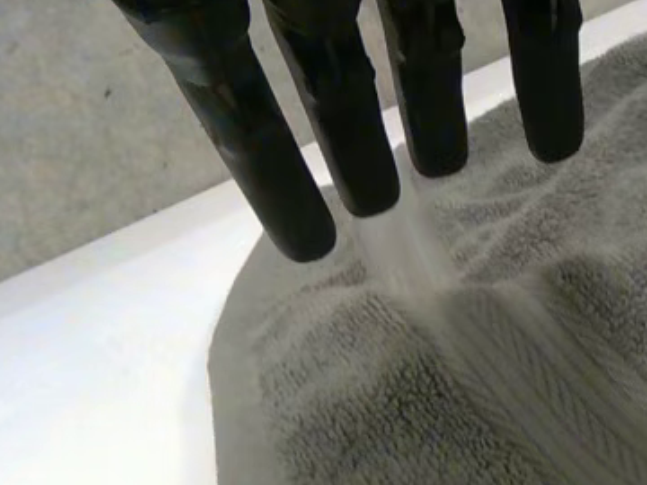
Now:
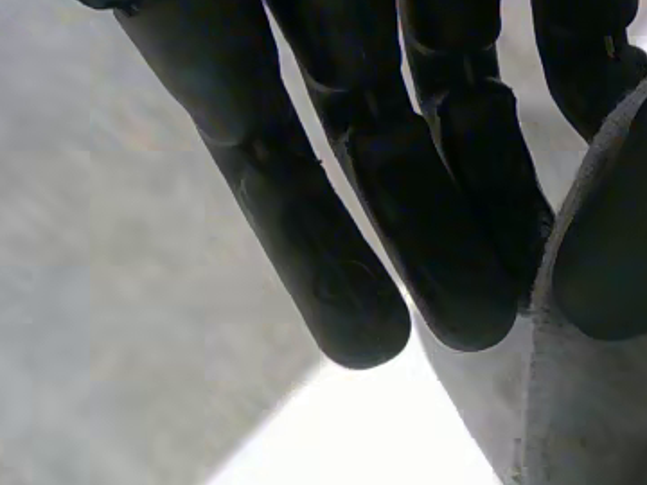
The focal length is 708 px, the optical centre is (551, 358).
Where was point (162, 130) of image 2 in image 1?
out of view
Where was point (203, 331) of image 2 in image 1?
[1, 160]
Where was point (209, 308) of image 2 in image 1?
[14, 141]
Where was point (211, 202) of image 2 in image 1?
[47, 42]
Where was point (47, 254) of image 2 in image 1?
out of view
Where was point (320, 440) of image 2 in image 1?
[68, 300]
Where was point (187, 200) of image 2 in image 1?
[21, 30]
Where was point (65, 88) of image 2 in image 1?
out of view
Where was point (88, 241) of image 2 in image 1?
out of view
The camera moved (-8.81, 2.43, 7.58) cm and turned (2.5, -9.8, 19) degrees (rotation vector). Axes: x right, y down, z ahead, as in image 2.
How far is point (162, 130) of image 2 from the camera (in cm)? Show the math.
Same point in image 1: out of view, so can't triangulate
Depth ≈ 52.8 cm
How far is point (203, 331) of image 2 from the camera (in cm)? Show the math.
Same point in image 1: (1, 160)
Lens distortion: too large to triangulate
Depth ≈ 56.4 cm
